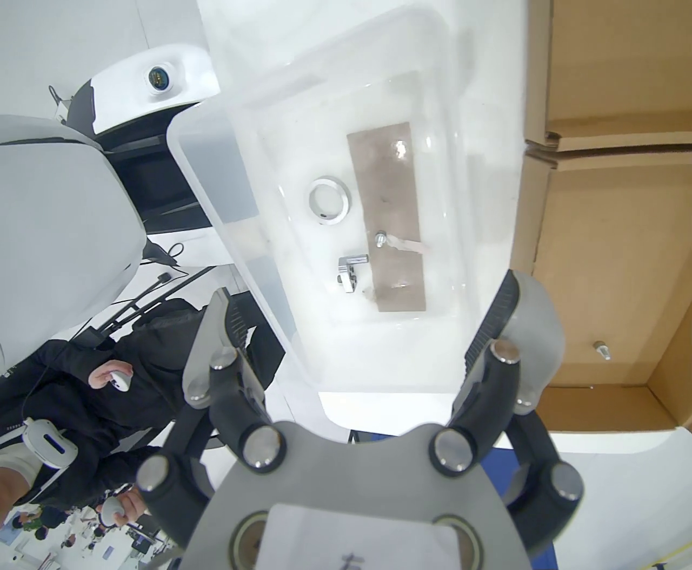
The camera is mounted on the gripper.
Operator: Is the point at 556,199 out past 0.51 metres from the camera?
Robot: no
